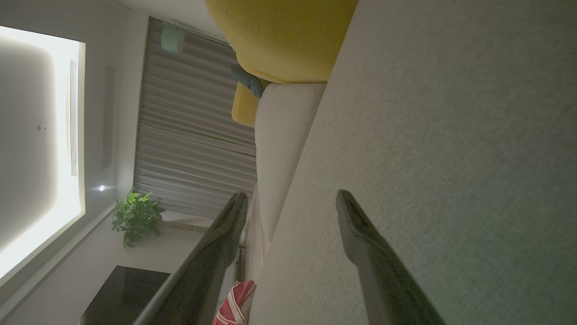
**Question:** Using depth, how far is the spot at <337, 183> from the spot at <86, 277>?
A. 38 in
B. 268 in
C. 140 in
D. 73 in
**Answer:** C.

**Question:** Give me the range from the camera to the spot at <337, 183>.
A. 10 in
B. 5 in
**Answer:** A.

**Question:** between the spot at <419, 269> and the spot at <186, 13> which is further from camera
A. the spot at <186, 13>
B. the spot at <419, 269>
**Answer:** A.

**Question:** For this image, determine the depth of the spot at <50, 309>.
A. 83 in
B. 44 in
**Answer:** A.

**Question:** At what distance from the camera does the spot at <442, 271> appear?
A. 5 in
B. 11 in
C. 2 in
D. 22 in
**Answer:** A.

**Question:** Given the spot at <270, 215> and the spot at <86, 277>, return the one farther from the camera.
A. the spot at <86, 277>
B. the spot at <270, 215>
**Answer:** A.

**Question:** How far is it from the spot at <270, 215> over to the spot at <186, 13>?
A. 59 in
B. 94 in
C. 151 in
**Answer:** B.

